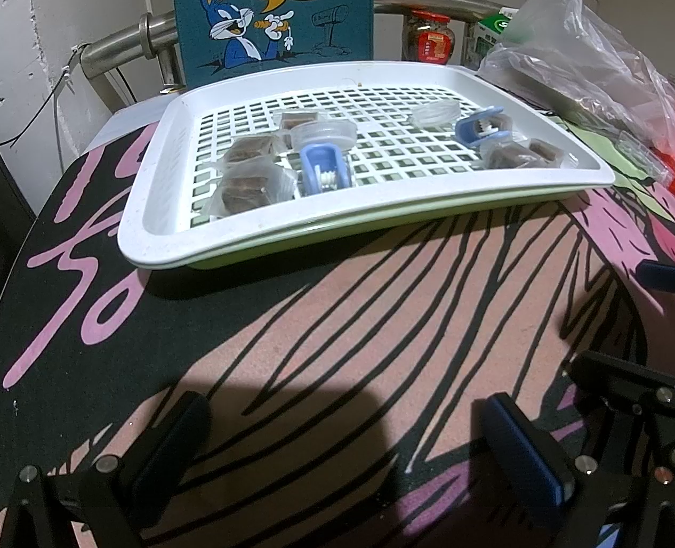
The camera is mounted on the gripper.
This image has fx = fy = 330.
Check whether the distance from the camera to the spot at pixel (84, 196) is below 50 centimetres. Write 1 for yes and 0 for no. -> 1
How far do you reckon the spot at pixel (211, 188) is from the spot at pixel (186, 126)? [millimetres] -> 111 millimetres
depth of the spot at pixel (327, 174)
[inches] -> 6.3 inches
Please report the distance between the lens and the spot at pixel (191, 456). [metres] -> 0.087 metres
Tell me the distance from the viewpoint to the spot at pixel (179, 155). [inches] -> 8.2 inches
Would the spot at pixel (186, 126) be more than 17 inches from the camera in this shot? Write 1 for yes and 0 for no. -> 0
